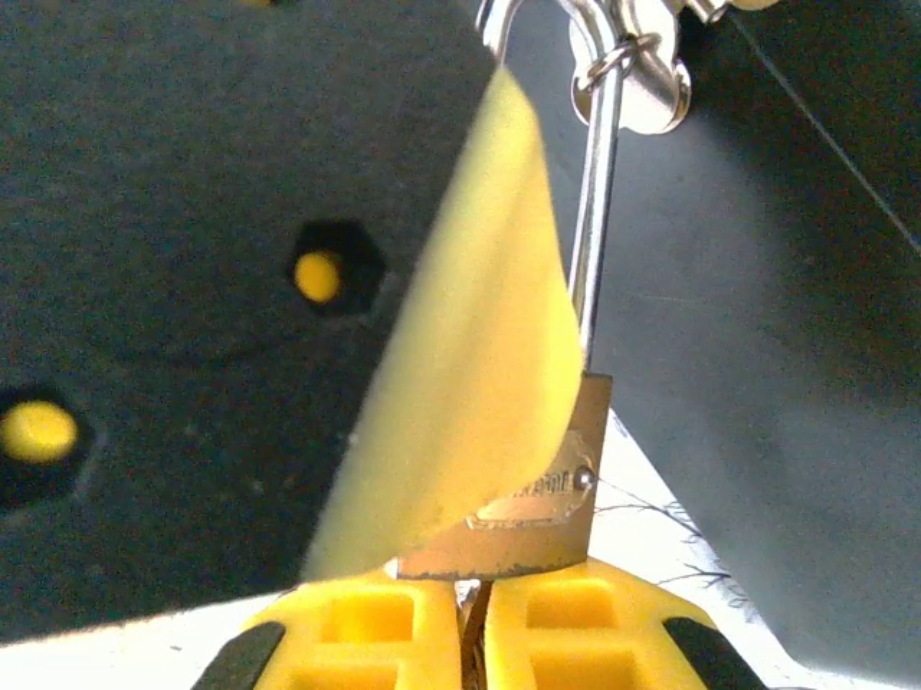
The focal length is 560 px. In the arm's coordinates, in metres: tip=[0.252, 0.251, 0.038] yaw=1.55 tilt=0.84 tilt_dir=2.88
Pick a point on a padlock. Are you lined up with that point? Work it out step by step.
Padlock: pixel (525, 503)
Going straight down, the gripper lands at: (471, 558)
Error right in the image ≈ -0.001 m
Error up in the image ≈ 0.005 m
Image right, in the arm's axes = (cos(yaw), sin(yaw)) = (cos(1.55), sin(1.55)) = (0.021, 1.000)
Image up, in the arm's axes = (-sin(yaw), cos(yaw)) = (-1.000, 0.021)
Move = error right * image right + error up * image up = -0.001 * (0.021, 1.000) + 0.005 * (-1.000, 0.021) = (-0.005, -0.001) m
New position = tip + move = (0.252, 0.251) + (-0.005, -0.001) = (0.247, 0.250) m
Distance to move = sqrt((-0.005)^2 + (-0.001)^2) = 0.005 m
Lined up (within 0.02 m)? 0.005 < 0.02, so yes
